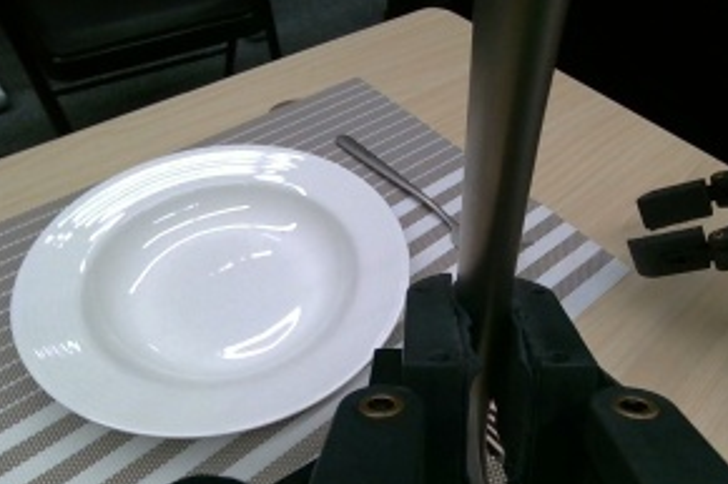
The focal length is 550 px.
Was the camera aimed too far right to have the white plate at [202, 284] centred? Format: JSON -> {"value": "yes"}
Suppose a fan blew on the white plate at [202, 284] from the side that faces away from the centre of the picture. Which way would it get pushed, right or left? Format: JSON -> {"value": "right"}
